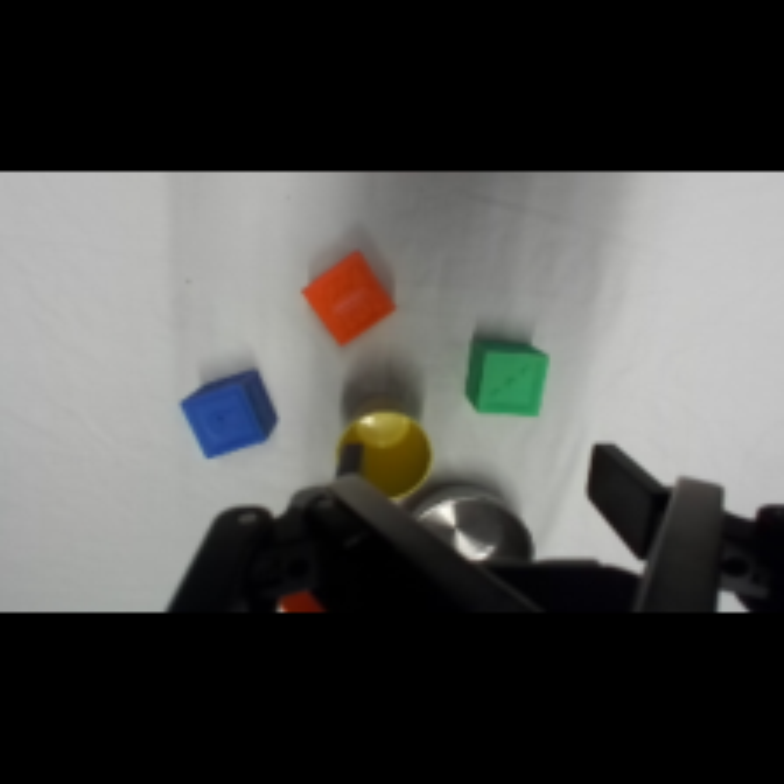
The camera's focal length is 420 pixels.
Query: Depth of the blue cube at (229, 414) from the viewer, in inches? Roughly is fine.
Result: Approx. 14 in.
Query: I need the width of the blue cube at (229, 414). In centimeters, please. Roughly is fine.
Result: Approx. 7 cm.
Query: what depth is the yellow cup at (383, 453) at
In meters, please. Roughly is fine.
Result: Approx. 0.42 m.
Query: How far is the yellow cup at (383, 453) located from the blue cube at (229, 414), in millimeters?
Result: Approx. 148 mm.
